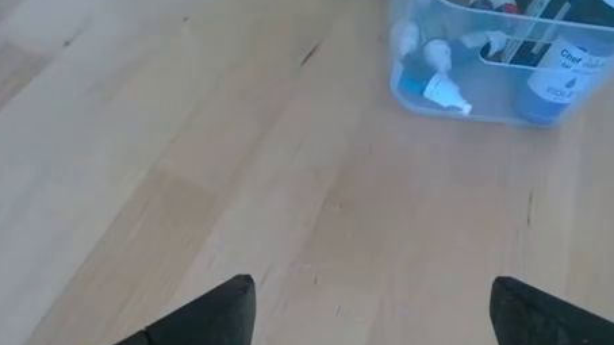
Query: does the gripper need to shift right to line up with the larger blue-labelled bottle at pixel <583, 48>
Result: yes
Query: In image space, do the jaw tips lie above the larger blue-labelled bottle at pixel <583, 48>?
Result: No.
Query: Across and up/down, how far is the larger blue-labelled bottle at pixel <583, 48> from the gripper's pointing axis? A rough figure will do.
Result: Move the gripper 0.12 metres to the right and 0.07 metres up.
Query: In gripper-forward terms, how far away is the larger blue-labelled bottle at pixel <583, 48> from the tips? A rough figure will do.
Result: 0.16 metres or so.
